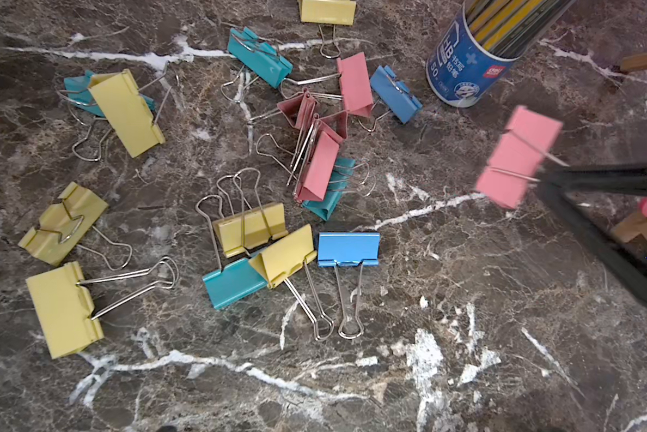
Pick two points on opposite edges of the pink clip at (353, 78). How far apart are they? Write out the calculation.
Real size ≈ 5.5 cm
Opposite edges: (350, 56), (360, 116)
Size in pixels = √((360 - 350)² + (116 - 56)²) = 61 px
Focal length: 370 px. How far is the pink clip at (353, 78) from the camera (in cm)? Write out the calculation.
Distance = focal length · real size / size in pixels = 370 · 5.5 / 61 = 33.4 cm
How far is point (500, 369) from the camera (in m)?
0.324
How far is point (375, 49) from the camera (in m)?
0.362
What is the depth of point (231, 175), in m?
0.294
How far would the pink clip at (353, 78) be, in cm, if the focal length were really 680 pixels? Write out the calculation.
Distance = focal length · real size / size in pixels = 680 · 5.5 / 61 = 61.3 cm
